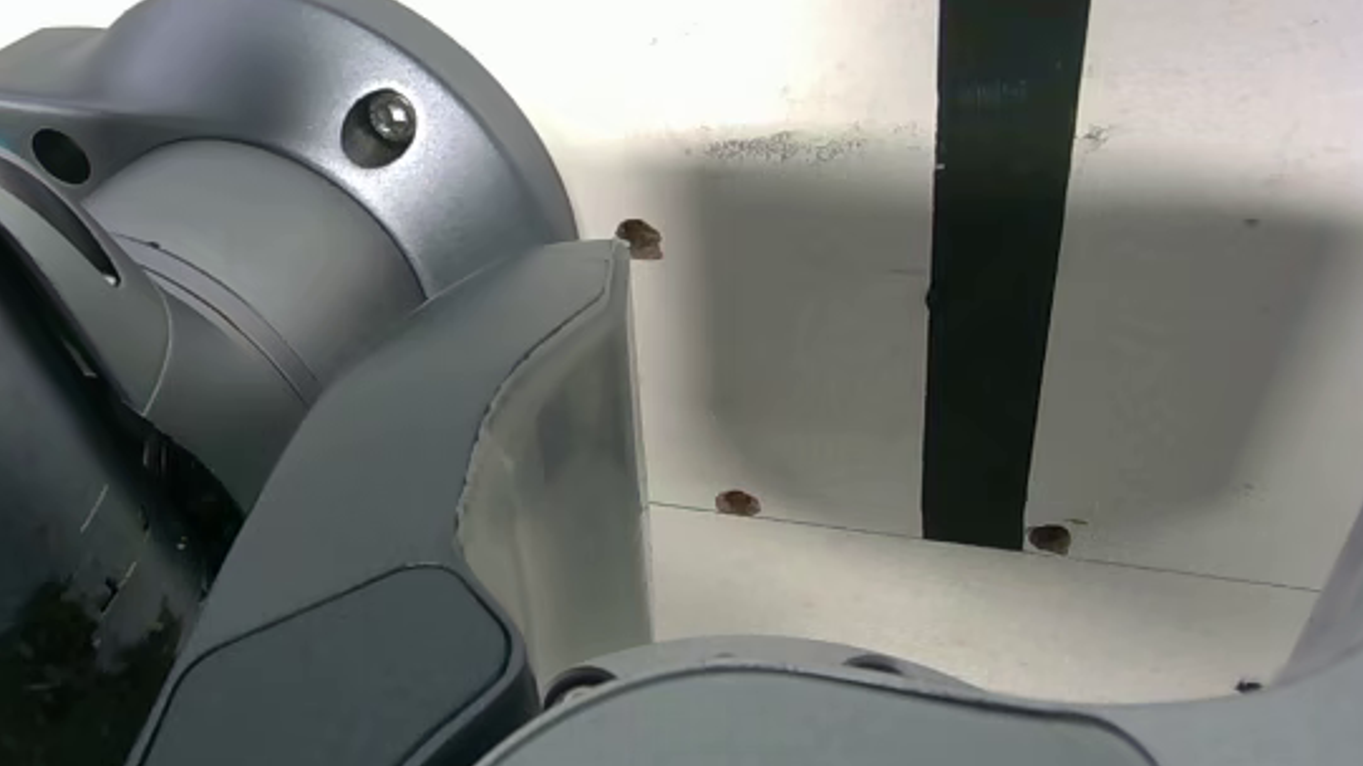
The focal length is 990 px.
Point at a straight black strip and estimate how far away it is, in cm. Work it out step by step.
Location: (1003, 114)
Opposite edges: (938, 128), (1073, 144)
Span in pixels = √((1073 − 938)² + (144 − 128)²) = 136 px
True span ≈ 2.0 cm
Depth = focal length × true span ÷ span in pixels = 990 × 2.0 ÷ 136 = 14.6 cm
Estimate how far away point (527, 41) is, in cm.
16.5
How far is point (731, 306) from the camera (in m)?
0.19
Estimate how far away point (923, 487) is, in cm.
20.1
